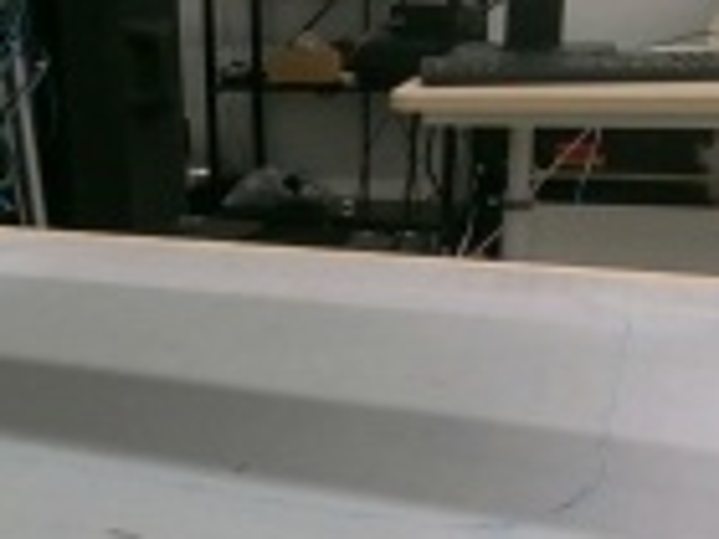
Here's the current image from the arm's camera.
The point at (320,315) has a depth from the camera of 37 cm.
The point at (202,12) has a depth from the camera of 320 cm.
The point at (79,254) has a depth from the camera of 44 cm.
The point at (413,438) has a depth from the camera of 27 cm.
